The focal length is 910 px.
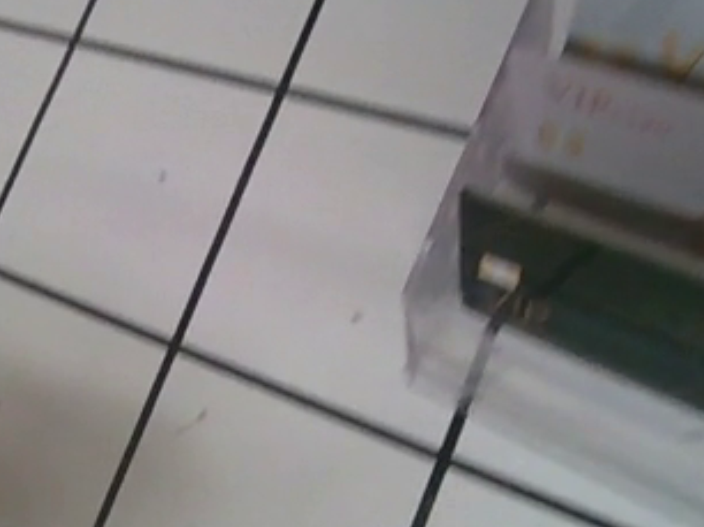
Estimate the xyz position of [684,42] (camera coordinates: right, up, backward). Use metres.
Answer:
(0.082, 0.056, -0.242)

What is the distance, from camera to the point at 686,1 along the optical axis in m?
0.238

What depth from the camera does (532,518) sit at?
0.269 m

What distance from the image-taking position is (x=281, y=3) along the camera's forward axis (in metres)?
0.341

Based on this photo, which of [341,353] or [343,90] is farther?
[343,90]

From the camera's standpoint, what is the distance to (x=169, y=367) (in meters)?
0.314

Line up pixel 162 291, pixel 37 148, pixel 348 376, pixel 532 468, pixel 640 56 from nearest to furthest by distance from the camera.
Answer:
pixel 640 56, pixel 532 468, pixel 348 376, pixel 162 291, pixel 37 148

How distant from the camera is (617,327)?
0.251 m

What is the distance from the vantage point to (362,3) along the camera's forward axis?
13.04 inches

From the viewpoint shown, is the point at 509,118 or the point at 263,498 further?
the point at 263,498

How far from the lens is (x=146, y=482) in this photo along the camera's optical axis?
304 millimetres

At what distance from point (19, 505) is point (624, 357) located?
209mm

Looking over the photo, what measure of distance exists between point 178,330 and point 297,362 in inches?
1.83

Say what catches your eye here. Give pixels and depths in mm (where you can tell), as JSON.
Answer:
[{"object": "credit cards", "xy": [654, 316], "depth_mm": 240}, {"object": "tiled table", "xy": [56, 153], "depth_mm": 352}, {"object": "clear tray", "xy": [458, 337]}]

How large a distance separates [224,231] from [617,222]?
135mm

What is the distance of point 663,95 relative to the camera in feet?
0.757

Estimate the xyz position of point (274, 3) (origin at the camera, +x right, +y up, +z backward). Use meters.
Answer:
(-0.029, 0.098, -0.342)

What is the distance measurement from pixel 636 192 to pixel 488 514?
100mm
